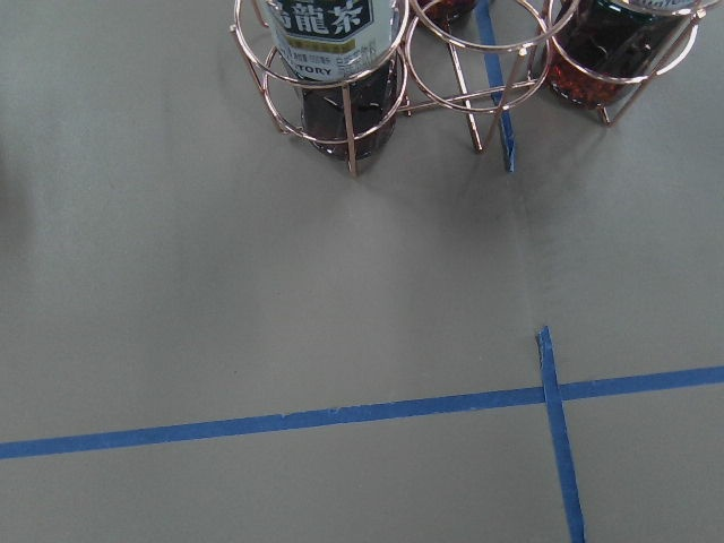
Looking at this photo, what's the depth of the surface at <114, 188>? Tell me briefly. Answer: About 37.2 cm from the camera.
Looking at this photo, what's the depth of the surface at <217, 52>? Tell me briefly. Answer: About 39.0 cm from the camera.
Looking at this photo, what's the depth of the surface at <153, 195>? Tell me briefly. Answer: About 36.9 cm from the camera.
